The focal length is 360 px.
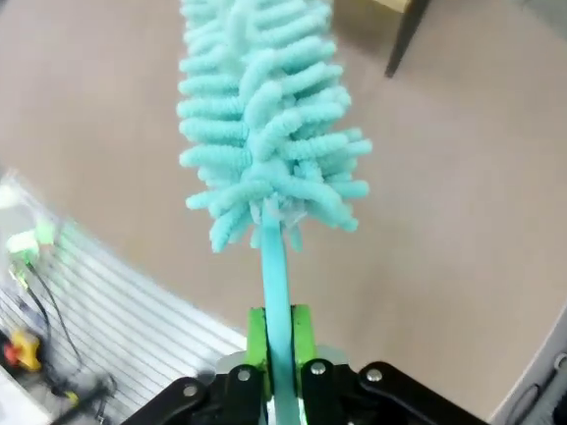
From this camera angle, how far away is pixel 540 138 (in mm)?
382

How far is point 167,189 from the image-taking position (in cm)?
47.2

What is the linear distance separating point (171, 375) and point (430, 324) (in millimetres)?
513

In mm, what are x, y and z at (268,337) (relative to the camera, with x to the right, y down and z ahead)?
(-5, 44, 120)

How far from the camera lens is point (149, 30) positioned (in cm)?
46.4

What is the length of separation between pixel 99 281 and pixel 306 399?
2.294ft

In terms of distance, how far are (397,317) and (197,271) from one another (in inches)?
10.83

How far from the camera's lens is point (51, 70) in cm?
50.0

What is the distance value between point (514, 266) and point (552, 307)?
10.1cm

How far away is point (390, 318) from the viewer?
43.0cm

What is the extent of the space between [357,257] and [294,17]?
352mm

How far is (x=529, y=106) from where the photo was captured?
0.38 metres

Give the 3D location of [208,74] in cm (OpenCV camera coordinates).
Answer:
(-2.7, -5.1, 12.1)

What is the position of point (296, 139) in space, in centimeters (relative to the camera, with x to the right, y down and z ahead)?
(0.4, -2.3, 11.2)

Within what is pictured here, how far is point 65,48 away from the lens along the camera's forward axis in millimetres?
493

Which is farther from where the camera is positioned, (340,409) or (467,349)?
(467,349)

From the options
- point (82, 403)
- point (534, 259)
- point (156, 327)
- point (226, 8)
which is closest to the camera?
point (226, 8)

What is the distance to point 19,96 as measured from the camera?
1.699 feet

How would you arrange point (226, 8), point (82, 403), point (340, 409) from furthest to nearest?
1. point (82, 403)
2. point (226, 8)
3. point (340, 409)

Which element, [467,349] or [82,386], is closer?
[467,349]

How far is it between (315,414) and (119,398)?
0.80 m

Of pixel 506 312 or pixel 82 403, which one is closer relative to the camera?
pixel 506 312

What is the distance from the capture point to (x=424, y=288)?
42.2 cm
